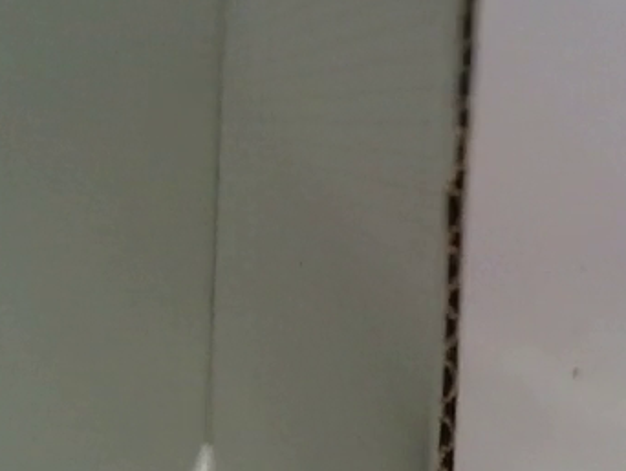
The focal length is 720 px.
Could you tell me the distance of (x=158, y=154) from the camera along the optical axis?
0.318m

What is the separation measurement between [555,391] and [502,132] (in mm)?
130

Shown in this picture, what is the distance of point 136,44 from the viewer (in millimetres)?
315

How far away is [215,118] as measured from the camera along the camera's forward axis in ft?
1.054

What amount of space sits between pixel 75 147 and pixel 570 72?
9.56 inches

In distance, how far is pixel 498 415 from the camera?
0.310 m

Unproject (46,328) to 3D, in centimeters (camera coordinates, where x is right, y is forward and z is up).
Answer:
(-10.6, 30.3, -3.8)

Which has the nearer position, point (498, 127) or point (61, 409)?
point (61, 409)

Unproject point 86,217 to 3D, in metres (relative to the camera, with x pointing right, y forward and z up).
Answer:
(-0.092, 0.311, 0.007)

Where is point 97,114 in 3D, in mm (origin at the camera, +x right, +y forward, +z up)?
(-88, 312, 50)

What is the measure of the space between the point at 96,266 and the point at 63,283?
1.4 centimetres

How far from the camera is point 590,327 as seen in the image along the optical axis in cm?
32.1

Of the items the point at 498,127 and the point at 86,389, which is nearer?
the point at 86,389

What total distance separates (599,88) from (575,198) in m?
0.065

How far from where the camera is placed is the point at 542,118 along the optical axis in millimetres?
356

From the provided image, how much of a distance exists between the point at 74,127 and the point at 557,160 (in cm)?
22.3

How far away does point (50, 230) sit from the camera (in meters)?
0.307

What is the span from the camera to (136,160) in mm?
317

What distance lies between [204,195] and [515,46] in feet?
0.592

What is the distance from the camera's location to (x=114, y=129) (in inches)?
12.36
